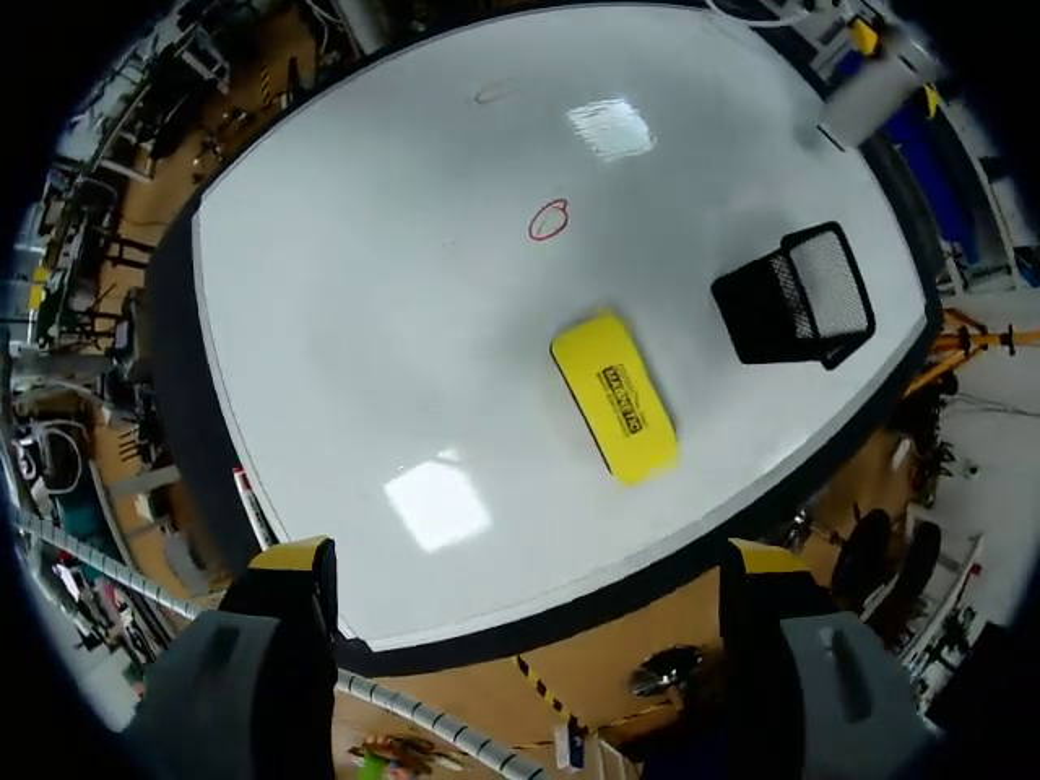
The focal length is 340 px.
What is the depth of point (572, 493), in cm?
24.4
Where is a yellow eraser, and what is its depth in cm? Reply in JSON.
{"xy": [597, 358], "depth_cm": 21.4}
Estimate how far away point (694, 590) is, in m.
1.07
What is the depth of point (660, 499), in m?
0.24
